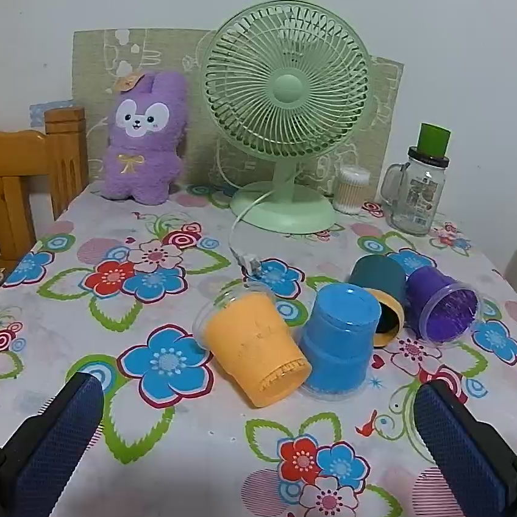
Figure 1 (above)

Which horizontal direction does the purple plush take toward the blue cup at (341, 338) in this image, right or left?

right

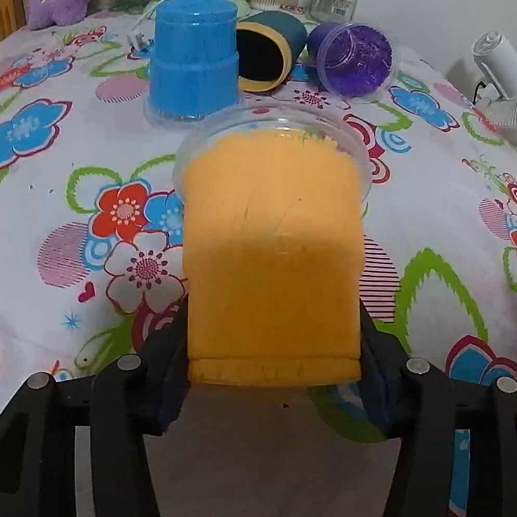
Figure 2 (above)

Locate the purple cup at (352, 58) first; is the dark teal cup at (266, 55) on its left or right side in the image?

left

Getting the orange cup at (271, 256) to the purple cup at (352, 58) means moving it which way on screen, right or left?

right

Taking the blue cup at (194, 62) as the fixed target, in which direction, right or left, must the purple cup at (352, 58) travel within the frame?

left

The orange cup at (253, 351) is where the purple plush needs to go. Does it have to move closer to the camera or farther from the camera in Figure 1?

closer

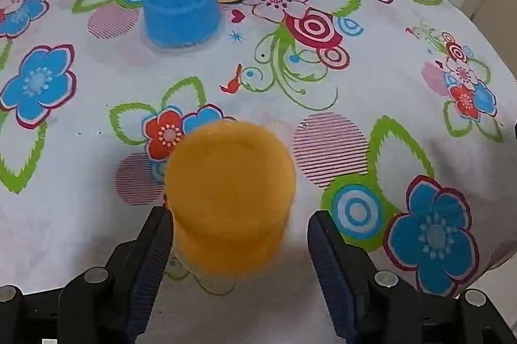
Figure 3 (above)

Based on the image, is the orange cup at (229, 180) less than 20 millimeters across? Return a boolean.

false

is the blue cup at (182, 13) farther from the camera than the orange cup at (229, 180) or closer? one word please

farther

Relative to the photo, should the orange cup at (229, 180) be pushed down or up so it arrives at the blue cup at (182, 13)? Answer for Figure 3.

up

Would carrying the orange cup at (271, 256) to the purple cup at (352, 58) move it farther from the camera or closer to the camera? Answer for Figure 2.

farther

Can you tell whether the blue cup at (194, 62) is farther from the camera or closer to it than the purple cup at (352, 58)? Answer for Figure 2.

closer

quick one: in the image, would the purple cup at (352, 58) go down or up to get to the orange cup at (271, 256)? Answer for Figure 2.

down

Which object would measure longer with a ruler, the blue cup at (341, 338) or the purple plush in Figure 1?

the purple plush

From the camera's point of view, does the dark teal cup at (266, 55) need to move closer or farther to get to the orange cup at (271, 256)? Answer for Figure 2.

closer

